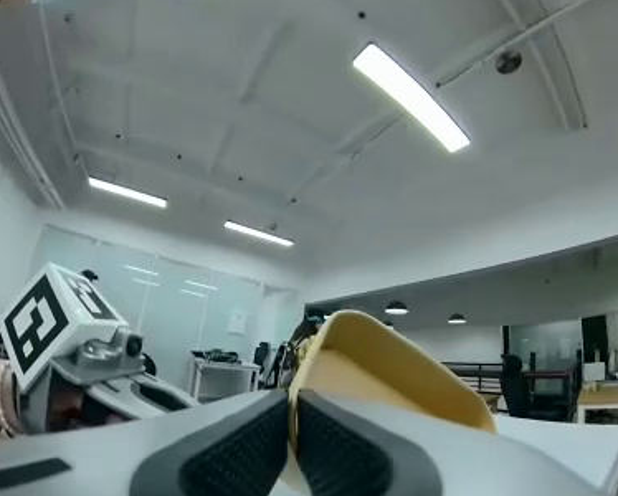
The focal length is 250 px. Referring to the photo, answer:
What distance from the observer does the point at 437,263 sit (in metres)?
3.016

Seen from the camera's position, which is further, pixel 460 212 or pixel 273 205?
pixel 273 205

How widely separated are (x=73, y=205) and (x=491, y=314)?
8.777m

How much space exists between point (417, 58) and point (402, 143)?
1141 millimetres

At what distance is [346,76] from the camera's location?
2329mm

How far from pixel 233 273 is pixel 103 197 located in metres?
2.891

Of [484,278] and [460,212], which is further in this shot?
[484,278]

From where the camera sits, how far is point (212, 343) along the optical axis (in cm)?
417.4

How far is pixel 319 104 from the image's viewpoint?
2689mm

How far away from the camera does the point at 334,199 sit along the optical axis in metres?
4.282

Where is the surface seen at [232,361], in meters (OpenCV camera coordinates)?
(-1.203, 1.786, 3.597)

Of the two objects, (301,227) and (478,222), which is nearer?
(478,222)

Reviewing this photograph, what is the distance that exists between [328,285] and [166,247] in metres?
3.159

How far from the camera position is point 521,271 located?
4.467 meters

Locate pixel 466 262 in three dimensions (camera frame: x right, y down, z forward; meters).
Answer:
(1.846, 0.145, 2.682)

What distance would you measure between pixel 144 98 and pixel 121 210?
2227 millimetres

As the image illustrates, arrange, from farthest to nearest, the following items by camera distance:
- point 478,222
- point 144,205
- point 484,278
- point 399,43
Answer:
1. point 484,278
2. point 144,205
3. point 478,222
4. point 399,43

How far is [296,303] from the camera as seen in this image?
5486 mm

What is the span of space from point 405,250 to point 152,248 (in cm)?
422.6

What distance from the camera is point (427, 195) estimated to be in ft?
11.090

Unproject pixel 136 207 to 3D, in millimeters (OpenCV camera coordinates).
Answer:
(-3182, -793, 4020)

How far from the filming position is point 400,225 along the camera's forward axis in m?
3.687

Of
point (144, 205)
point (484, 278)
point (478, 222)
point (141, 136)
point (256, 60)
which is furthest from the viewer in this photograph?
point (484, 278)
